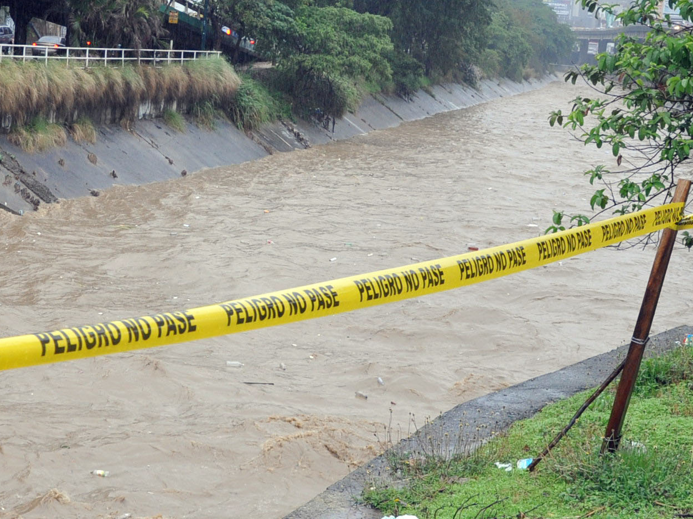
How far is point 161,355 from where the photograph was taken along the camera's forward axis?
13548mm

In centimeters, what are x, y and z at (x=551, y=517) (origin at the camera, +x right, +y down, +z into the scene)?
(114, 146, 646)

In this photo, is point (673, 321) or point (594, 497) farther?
point (673, 321)

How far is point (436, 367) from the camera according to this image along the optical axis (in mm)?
13742

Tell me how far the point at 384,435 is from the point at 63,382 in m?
3.79

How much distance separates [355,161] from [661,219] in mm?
33214

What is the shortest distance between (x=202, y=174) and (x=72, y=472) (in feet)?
78.2

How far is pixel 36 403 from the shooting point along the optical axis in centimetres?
1166

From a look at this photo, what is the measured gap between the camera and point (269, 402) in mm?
12118

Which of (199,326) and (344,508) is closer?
(199,326)

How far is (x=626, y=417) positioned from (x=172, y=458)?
4.15m

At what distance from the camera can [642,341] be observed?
669 cm

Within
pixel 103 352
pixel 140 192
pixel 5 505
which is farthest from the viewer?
pixel 140 192

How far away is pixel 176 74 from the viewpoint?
119 feet

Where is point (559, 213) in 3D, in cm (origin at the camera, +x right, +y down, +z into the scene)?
(141, -31, 774)

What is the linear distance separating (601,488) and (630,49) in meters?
3.57

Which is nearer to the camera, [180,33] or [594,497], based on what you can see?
[594,497]

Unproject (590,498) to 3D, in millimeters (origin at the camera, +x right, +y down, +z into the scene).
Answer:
(1399, 1390, 6685)

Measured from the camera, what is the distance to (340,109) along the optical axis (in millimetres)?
47290

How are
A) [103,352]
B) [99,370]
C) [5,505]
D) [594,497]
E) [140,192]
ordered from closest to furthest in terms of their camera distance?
[103,352]
[594,497]
[5,505]
[99,370]
[140,192]

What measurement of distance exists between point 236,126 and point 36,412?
29.1 meters

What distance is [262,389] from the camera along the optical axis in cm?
1255

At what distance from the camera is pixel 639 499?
21.7ft
